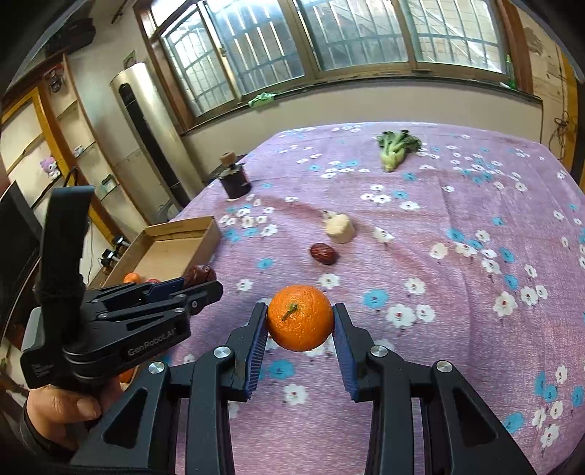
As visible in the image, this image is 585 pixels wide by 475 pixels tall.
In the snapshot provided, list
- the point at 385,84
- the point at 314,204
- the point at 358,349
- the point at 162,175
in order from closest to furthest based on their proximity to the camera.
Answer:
1. the point at 358,349
2. the point at 314,204
3. the point at 385,84
4. the point at 162,175

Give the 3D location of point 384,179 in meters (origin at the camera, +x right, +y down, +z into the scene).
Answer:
(0.140, -0.118, 0.336)

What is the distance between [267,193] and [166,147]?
5.651ft

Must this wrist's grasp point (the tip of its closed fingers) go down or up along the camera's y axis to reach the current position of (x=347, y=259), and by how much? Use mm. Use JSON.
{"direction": "up", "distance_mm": 28}

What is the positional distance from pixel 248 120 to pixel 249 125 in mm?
46

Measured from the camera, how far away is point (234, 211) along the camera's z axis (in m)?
0.40

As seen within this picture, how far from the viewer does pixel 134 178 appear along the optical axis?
5.469 ft

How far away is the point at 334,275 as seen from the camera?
236 mm

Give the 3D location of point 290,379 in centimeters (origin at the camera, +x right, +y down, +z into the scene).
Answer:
(-0.7, 10.9, 17.1)

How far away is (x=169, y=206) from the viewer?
201.1 cm

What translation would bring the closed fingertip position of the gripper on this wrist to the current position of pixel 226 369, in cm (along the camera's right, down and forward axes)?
(-2.7, 0.7, -5.8)

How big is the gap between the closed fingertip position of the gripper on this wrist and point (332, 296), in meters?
0.10

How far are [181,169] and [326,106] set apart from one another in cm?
134.0

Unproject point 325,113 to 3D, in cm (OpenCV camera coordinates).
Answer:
(16.5, -83.9, 117.3)

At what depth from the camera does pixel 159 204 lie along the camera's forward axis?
6.414 feet

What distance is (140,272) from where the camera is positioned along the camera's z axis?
348 mm

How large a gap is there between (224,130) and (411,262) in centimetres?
183.2

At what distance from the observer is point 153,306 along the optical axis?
122 mm

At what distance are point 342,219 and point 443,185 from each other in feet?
0.61

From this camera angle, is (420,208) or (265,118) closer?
(420,208)

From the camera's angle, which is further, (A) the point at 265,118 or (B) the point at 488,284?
(A) the point at 265,118

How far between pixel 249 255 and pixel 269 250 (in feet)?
0.10

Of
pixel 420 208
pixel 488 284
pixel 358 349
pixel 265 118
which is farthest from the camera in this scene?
pixel 265 118

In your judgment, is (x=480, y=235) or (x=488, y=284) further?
(x=480, y=235)

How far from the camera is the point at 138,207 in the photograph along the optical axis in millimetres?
1669

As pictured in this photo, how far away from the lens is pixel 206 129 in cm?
163.0

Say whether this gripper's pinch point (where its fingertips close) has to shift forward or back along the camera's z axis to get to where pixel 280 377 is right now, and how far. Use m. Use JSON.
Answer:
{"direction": "forward", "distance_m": 0.044}
